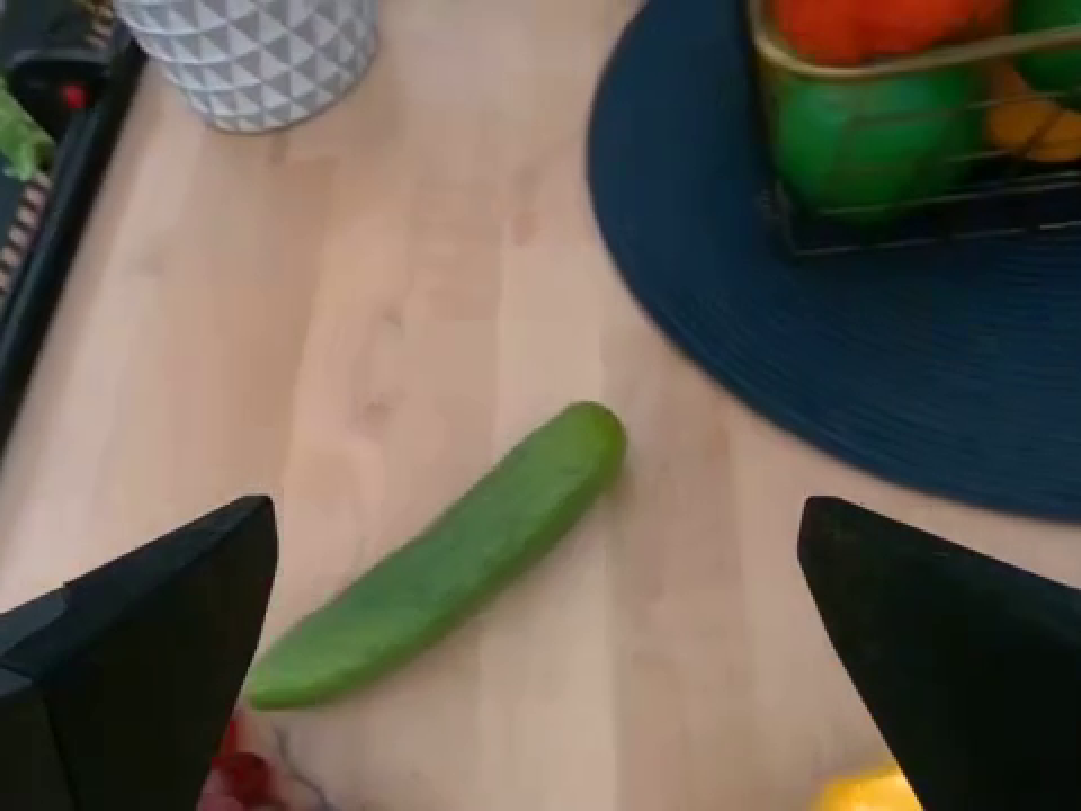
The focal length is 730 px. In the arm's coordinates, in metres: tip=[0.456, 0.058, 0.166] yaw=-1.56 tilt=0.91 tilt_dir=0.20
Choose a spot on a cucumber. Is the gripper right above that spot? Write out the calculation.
Cucumber: pixel (415, 595)
Spot straight below the gripper: (614, 711)
Error right in the image ≈ -0.062 m
Error up in the image ≈ 0.034 m
Image right, in the arm's axes = (cos(yaw), sin(yaw)) = (cos(-1.56), sin(-1.56)) = (0.011, -1.000)
Image up, in the arm's axes = (-sin(yaw), cos(yaw)) = (1.000, 0.011)
Move = error right × image right + error up × image up = -0.062 × (0.011, -1.000) + 0.034 × (1.000, 0.011) = (0.033, 0.062) m
Target = tip + move = (0.456, 0.058) + (0.033, 0.062) = (0.489, 0.120) m
Distance to move = √(0.033² + 0.062²) = 0.070 m
Lined up (within 0.02 m)? 0.070 ≥ 0.02, so no
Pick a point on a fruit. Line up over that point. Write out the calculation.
Fruit: pixel (877, 138)
Spot straight below the gripper: (614, 711)
Error right in the image ≈ 0.106 m
Error up in the image ≈ 0.157 m
Image right, in the arm's axes = (cos(yaw), sin(yaw)) = (cos(-1.56), sin(-1.56)) = (0.011, -1.000)
Image up, in the arm's axes = (-sin(yaw), cos(yaw)) = (1.000, 0.011)
Move = error right × image right + error up × image up = 0.106 × (0.011, -1.000) + 0.157 × (1.000, 0.011) = (0.158, -0.104) m
Target = tip + move = (0.456, 0.058) + (0.158, -0.104) = (0.614, -0.046) m
Distance to move = √(0.158² + (-0.104)²) = 0.189 m
Already lined up (within 0.02 m)? 0.189 ≥ 0.02, so no
